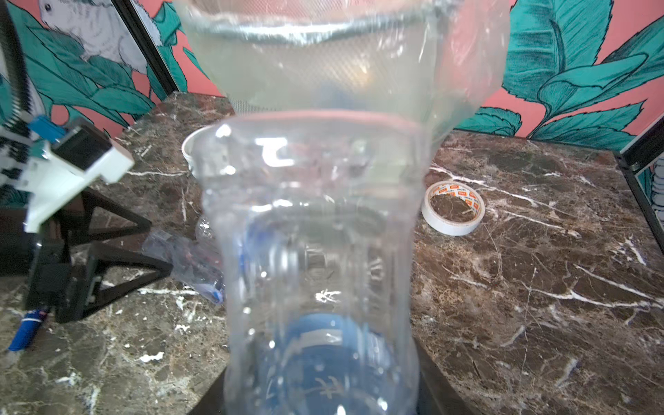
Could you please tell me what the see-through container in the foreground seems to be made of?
It seems to be made of clear plastic.

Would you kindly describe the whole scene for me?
A clear container with a blue area near its bottom fills the foreground, with a translucent mesh-like item behind it. A roll of tape sits on a dark brown, marble-patterned surface, and a black robotic gripper is at the left. The background has a pink pattern with large teal leaves.

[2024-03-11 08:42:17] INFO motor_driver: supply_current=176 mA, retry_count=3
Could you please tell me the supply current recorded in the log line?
176 mA

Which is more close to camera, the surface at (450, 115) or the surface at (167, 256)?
The surface at (450, 115).

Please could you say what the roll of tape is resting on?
On the brown marble-patterned surface

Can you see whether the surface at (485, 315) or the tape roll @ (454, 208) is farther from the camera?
The tape roll @ (454, 208).

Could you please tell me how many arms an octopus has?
An octopus has eight arms.

